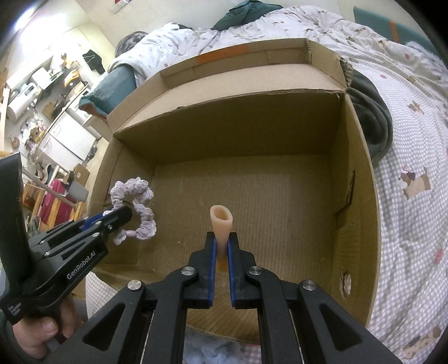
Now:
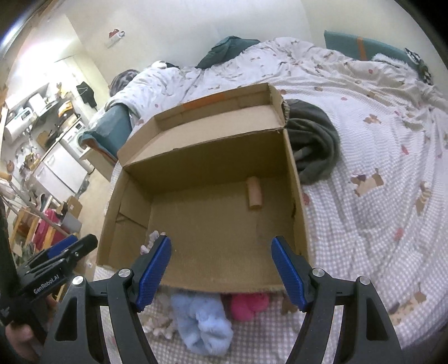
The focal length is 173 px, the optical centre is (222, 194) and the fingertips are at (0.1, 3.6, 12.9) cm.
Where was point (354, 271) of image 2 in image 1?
[391, 293]
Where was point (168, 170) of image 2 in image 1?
[171, 136]
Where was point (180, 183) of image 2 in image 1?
[188, 152]
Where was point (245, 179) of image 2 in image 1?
[274, 153]
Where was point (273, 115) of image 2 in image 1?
[321, 74]
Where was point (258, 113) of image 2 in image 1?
[299, 70]
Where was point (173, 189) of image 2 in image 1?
[180, 160]
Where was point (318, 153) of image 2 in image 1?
[368, 135]
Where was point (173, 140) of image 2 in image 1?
[180, 98]
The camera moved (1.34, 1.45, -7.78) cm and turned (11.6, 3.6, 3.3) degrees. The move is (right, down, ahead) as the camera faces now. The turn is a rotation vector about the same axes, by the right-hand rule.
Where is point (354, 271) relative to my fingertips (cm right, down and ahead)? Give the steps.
In image 1: (391, 293)
Lens distortion: too large to triangulate
Estimated depth: about 16.2 cm
Right of the camera: about 17.5 cm
Down from the camera: about 10.3 cm
From the fingertips = (right, down, depth) - fingertips = (17.5, 10.3, 16.2) - (0.1, 3.6, 12.9) = (17.4, 6.7, 3.3) cm
If I closed now, would that point be between the fingertips? no
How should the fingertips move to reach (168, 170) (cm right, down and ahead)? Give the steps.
In image 1: (171, 136)
Lens distortion: small
With the camera's turn undone = (171, 136) rotated by (-11.6, -3.6, -3.3) degrees = (159, 175)
Shift in x = 159 - 168 = -9 px, too small to triangulate
Estimated depth: about 28.5 cm
Right of the camera: about -9.4 cm
Down from the camera: about -4.1 cm
From the fingertips = (right, down, depth) - fingertips = (-9.4, -4.1, 28.5) - (0.1, 3.6, 12.9) = (-9.5, -7.7, 15.6) cm
If I closed now, would that point be between the fingertips? no
